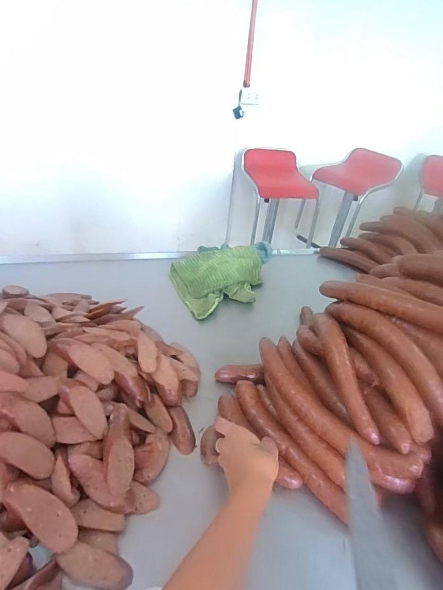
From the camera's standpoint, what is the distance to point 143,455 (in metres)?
0.486

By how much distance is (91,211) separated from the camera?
2377mm

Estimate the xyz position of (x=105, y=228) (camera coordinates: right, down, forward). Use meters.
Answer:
(-0.797, -0.458, 2.413)

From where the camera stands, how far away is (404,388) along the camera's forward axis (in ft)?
1.528

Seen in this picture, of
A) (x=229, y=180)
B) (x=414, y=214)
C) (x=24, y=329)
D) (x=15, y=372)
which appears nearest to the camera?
(x=15, y=372)

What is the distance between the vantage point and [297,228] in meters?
2.343

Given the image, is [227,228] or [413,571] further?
[227,228]

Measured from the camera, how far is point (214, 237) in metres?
2.397

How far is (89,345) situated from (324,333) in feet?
1.166

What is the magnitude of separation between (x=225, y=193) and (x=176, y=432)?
6.450ft

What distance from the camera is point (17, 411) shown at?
436 mm

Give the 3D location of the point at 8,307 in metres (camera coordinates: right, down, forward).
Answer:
(-0.356, 0.020, 0.588)

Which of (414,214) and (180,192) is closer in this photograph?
(414,214)

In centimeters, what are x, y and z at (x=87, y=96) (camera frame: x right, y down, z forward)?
(-84.1, -124.5, 220.6)

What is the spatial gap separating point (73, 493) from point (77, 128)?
2369 millimetres

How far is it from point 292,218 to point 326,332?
1.935 meters

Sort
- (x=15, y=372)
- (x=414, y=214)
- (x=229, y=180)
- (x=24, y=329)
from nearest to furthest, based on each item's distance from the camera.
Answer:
1. (x=15, y=372)
2. (x=24, y=329)
3. (x=414, y=214)
4. (x=229, y=180)

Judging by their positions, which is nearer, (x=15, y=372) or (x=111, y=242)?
(x=15, y=372)

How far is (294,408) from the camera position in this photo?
52.4 centimetres

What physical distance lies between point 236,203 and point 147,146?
70.0 cm

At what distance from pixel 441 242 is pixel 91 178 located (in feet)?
6.899

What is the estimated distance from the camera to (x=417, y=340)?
0.489 meters

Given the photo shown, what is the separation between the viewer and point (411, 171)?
2.479 meters
